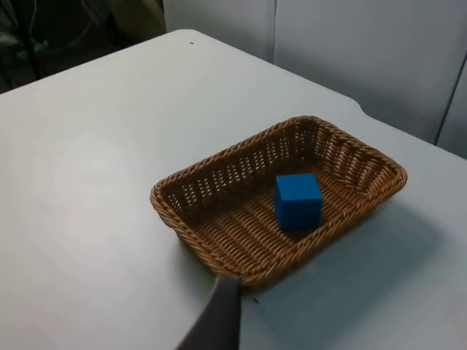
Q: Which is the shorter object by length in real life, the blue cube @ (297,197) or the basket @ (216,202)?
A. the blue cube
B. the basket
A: A. the blue cube
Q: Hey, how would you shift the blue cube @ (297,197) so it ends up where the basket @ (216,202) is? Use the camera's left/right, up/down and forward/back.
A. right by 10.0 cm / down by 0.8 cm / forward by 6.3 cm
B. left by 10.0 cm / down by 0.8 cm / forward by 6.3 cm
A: B. left by 10.0 cm / down by 0.8 cm / forward by 6.3 cm
